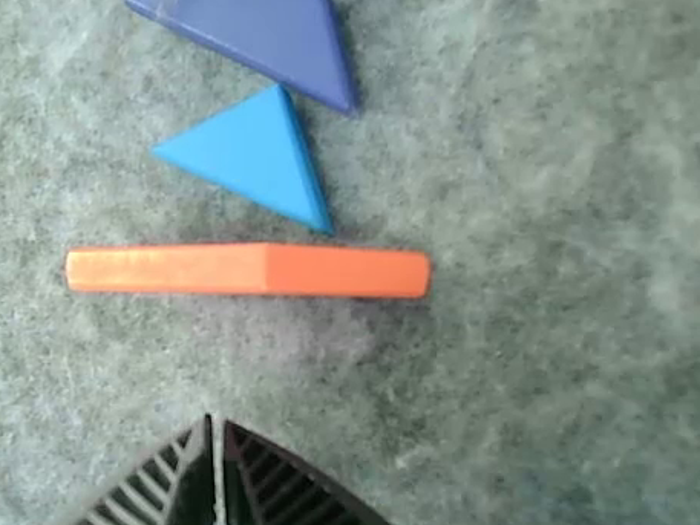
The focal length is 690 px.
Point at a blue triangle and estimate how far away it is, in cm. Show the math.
Pixel: (255, 153)
Edge pixels: (240, 194), (287, 94)
Apparent size = sqrt((287 - 240)**2 + (194 - 94)**2) = 110 px
True size ~ 2.6 cm
Distance from the camera = focal length * true size / apparent size = 690 * 2.6 / 110 = 16.3 cm
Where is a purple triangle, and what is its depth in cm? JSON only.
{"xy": [248, 20], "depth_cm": 16.6}
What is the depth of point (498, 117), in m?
0.154
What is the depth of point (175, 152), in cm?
17.2
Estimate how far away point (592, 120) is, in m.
0.147
